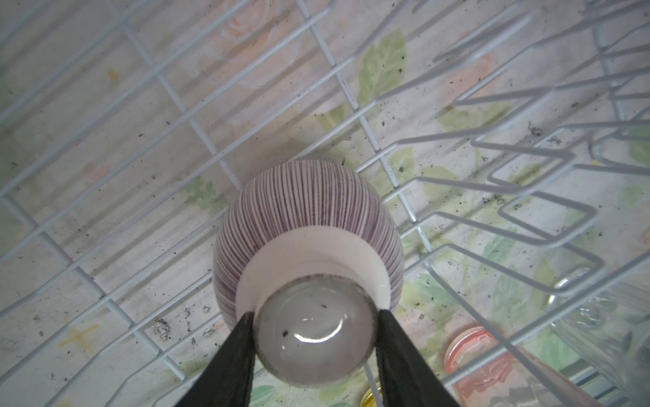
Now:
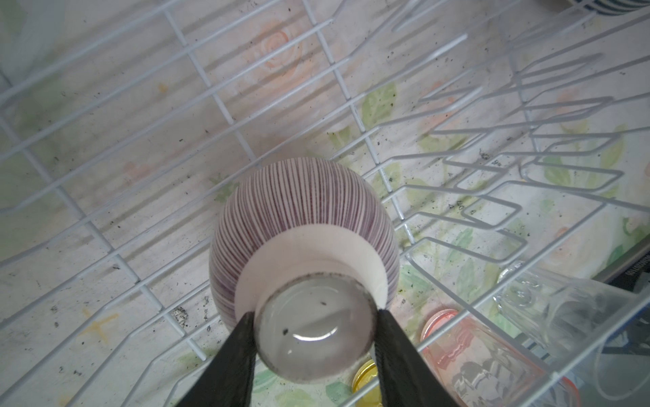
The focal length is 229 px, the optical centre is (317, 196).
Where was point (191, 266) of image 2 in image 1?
[167, 276]
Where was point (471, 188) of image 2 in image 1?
[515, 176]
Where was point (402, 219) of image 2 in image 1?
[414, 221]
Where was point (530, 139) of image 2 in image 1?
[610, 102]
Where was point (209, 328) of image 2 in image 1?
[194, 340]
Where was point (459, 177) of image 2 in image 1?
[498, 162]
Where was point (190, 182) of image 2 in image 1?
[155, 183]
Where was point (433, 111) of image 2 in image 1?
[459, 74]
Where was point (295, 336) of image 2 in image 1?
moved
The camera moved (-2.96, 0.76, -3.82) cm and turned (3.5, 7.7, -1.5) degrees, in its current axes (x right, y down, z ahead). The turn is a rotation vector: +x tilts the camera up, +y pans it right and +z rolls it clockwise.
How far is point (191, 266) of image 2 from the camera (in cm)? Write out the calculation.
Same point in image 1: (167, 276)
Lens distortion: small
With the camera's turn undone = (167, 276) rotated by (-3.5, -7.7, 1.5) degrees = (111, 297)
Parallax in x = 111 - 191 = -80 px
Pixels from centre = 111 - 317 = -206 px
Depth = (focal length * move right - pixels from centre * move ahead) / parallax = (229 * (-2.96) - (-206) * (-3.82)) / (-80) = (-677.84 - 786.92) / (-80) = -1464.76 / (-80) = 18.3 cm
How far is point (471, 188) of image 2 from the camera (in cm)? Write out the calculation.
Same point in image 1: (515, 176)
Lens distortion: small
With the camera's turn undone = (515, 176) rotated by (-3.5, -7.7, 1.5) degrees = (466, 196)
Parallax in y = 196 - 188 = 8 px, too small to triangulate
Depth ~ 23.3 cm
